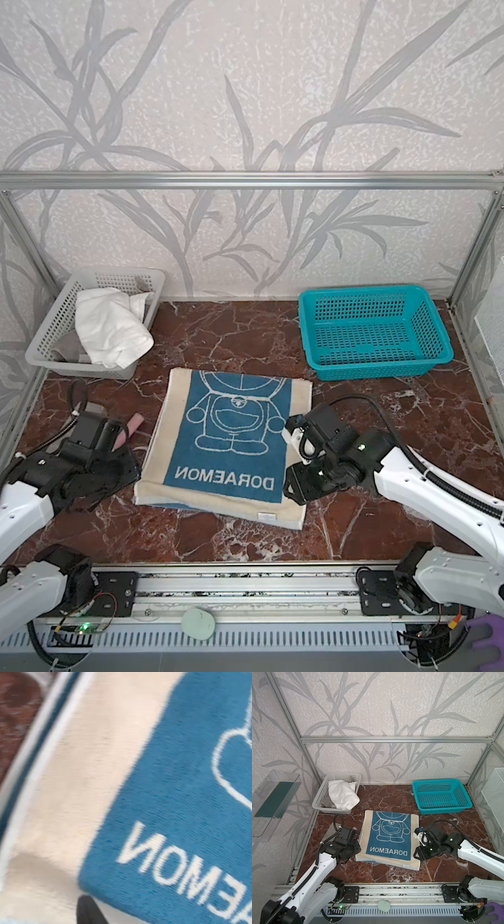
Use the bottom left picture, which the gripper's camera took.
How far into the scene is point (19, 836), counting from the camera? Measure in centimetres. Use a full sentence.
The estimated depth of point (19, 836) from the camera is 14.9 cm.
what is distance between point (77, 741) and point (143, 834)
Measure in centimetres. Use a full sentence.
Taking depth into account, point (77, 741) and point (143, 834) are 7.0 cm apart.
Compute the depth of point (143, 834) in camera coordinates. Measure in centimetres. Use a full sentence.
The estimated depth of point (143, 834) from the camera is 19.4 cm.
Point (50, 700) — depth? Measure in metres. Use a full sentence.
The estimated depth of point (50, 700) from the camera is 0.148 m.
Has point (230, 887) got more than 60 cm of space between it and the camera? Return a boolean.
False
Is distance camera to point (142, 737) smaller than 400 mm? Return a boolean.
True
